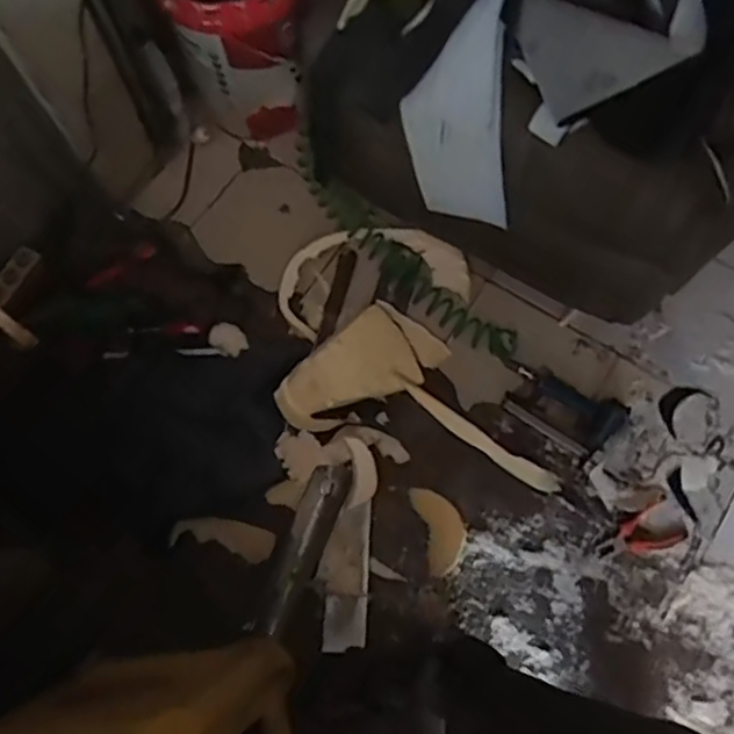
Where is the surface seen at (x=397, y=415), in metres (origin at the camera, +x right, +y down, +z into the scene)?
(0.057, 0.090, 1.259)

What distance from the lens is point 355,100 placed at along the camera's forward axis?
106.0 centimetres

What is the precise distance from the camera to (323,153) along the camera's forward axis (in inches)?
47.64

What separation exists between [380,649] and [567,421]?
1.714 ft

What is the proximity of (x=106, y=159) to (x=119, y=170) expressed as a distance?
38 mm

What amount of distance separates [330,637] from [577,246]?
2.502ft

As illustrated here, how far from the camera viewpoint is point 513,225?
43.64 inches

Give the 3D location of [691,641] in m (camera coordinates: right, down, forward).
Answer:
(0.550, 0.465, 1.142)

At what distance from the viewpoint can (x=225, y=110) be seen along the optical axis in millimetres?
1374

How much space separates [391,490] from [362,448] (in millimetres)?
102

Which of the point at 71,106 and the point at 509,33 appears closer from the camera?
the point at 509,33

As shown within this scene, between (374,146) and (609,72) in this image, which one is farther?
(374,146)

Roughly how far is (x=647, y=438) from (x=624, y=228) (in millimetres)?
435

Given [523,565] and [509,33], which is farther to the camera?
[523,565]

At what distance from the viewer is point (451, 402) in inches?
50.30

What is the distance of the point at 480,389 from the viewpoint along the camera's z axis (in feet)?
4.194

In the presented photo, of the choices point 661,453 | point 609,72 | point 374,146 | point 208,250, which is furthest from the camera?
point 208,250

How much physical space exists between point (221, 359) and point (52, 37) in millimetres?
598

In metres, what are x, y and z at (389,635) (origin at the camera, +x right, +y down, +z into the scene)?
(0.038, 0.456, 1.143)

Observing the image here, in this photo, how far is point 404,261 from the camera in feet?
4.287

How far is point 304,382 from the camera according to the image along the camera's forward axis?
1.228 m

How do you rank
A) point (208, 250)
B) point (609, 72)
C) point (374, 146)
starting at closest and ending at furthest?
1. point (609, 72)
2. point (374, 146)
3. point (208, 250)

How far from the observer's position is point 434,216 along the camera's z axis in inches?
47.45
